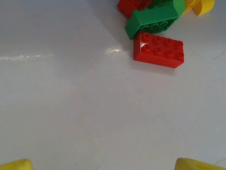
<question>how far to strafe and how far to raise or lower to aim at the red brick at pixel [158, 49]
A) right 3 inches, down 1 inch
B) left 3 inches, down 1 inch
C) left 3 inches, up 1 inch
D) right 3 inches, up 1 inch</question>
<answer>D</answer>
<question>What's the remaining forward stroke to the red brick at pixel [158, 49]?
A) 12 inches
B) 6 inches</question>
<answer>B</answer>
<question>What is the Euclidean distance from the gripper fingertips to the green brick at pixel [152, 19]?
A) 16 inches
B) 8 inches</question>
<answer>B</answer>
